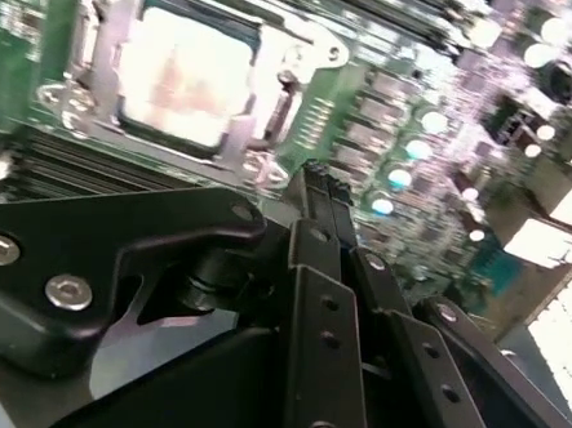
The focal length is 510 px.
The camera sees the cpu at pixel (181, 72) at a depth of 184 millimeters.
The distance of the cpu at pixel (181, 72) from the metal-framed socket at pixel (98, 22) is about 32 millimeters.
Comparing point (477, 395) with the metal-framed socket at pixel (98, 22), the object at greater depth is the metal-framed socket at pixel (98, 22).
